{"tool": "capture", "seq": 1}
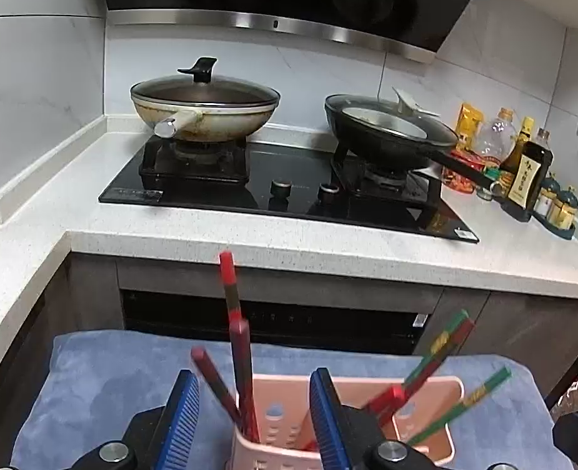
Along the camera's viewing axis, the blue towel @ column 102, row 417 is 33.7 cm out.
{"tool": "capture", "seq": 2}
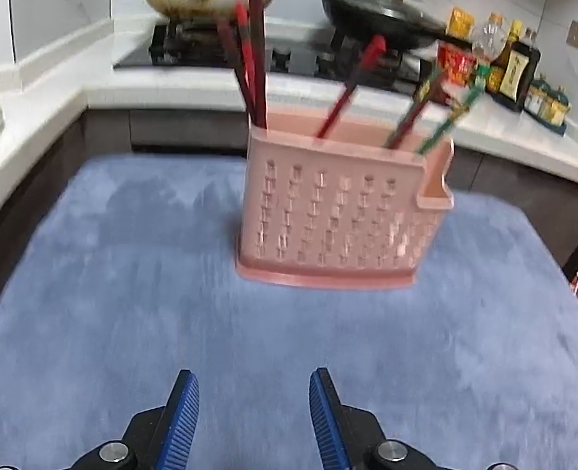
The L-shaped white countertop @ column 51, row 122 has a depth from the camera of 46.0 cm.
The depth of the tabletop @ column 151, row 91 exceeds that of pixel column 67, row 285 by 28.2 cm.
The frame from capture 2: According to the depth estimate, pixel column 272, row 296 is 34.2 cm from the camera.
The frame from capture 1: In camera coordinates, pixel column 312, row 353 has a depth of 48.1 cm.
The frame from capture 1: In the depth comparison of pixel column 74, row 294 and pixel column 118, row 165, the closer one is pixel column 74, row 294.
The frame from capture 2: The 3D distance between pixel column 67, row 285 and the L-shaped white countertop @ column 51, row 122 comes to 29.3 cm.
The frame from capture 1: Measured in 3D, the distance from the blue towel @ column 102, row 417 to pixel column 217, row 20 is 91.0 cm.
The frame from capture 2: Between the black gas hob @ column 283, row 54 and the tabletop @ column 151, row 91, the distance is 27.8 cm.
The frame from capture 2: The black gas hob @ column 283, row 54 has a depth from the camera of 71.5 cm.
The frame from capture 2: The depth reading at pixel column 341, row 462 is 7.4 cm.
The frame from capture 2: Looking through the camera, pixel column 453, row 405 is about 28.2 cm away.
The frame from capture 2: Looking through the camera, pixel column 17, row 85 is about 52.9 cm away.
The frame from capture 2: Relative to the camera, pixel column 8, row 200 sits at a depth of 36.9 cm.
